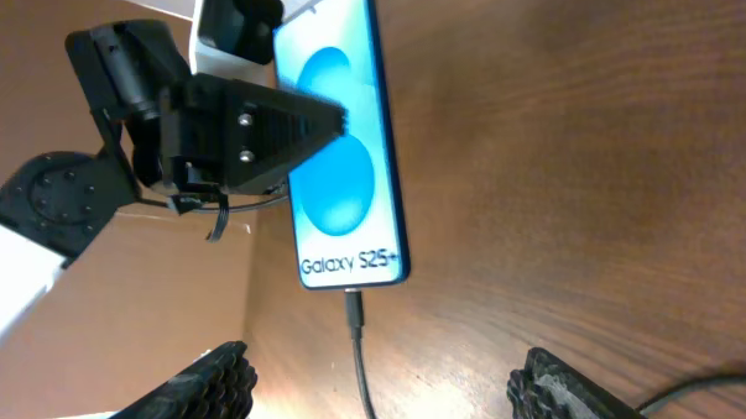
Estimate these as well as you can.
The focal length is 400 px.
Operator: Please say if the phone @ [345, 195] is on the left or right of the tool. Tell me briefly.
Robot: left
Operator: how far till the fingertips are even with the phone @ [345, 195]
Tell me briefly.
Robot: Something like 12.3 centimeters.
